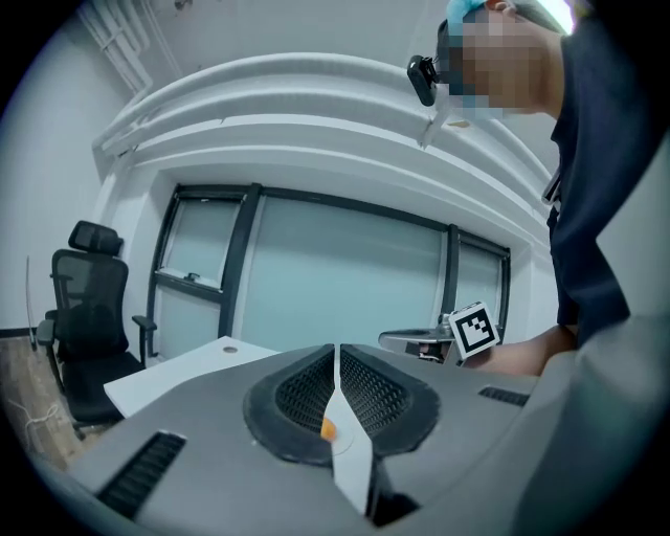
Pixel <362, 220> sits 124.0 centimetres from the camera.
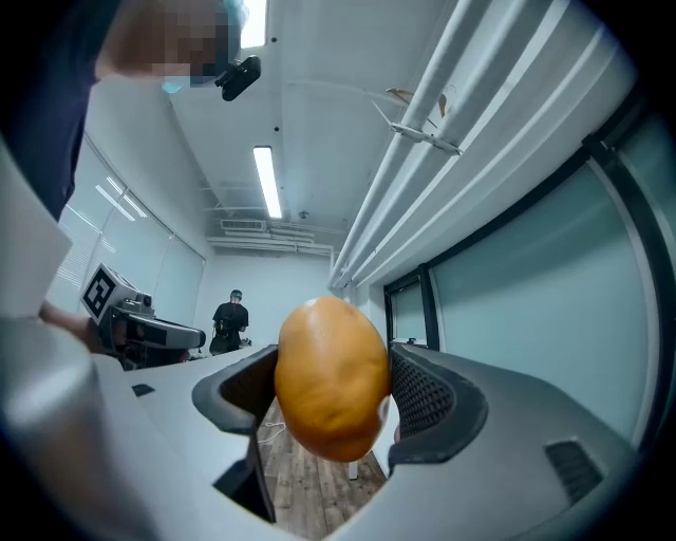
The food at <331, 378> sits 5.8 centimetres from the camera.
